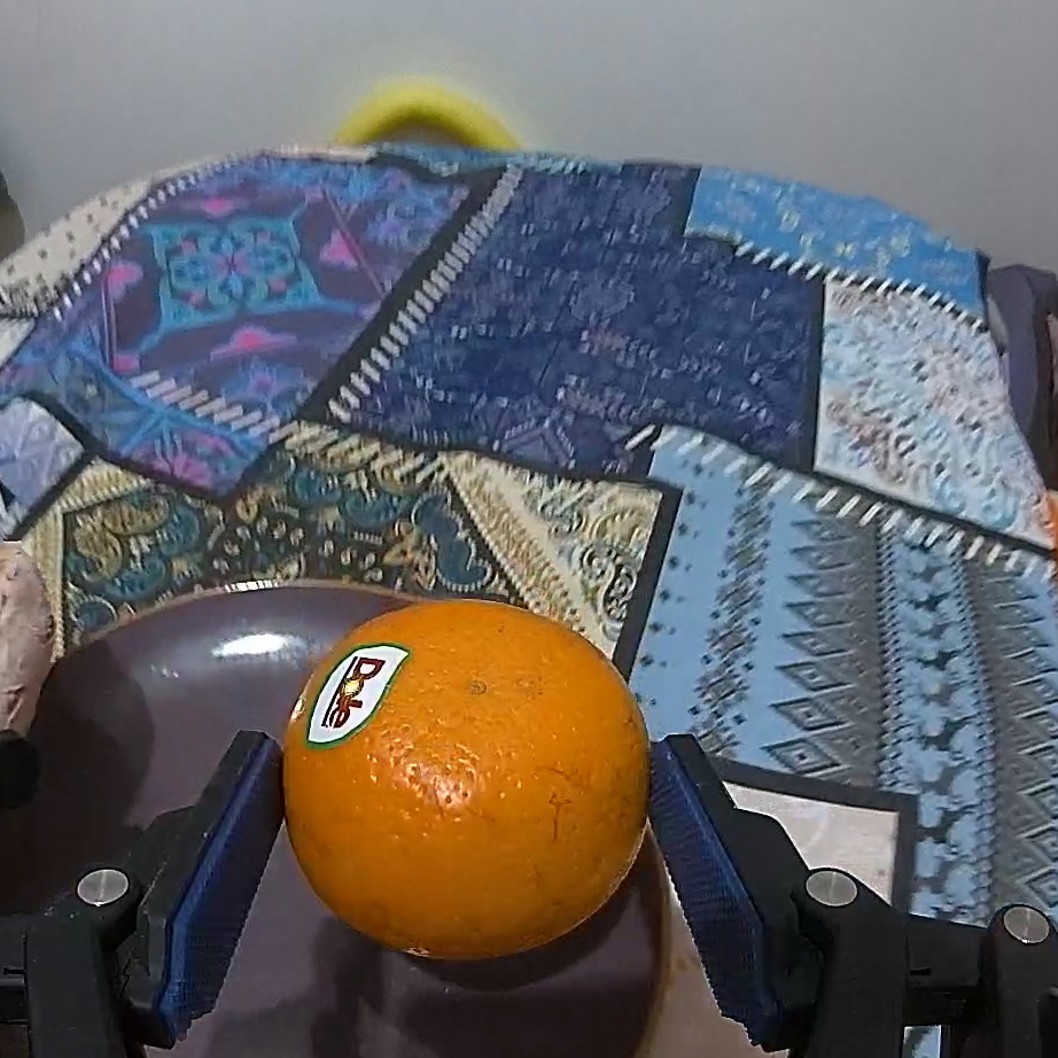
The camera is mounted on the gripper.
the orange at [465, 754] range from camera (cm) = 9.7
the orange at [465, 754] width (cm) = 5.7
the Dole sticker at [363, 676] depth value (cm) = 10.9
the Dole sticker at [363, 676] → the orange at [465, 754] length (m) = 0.022
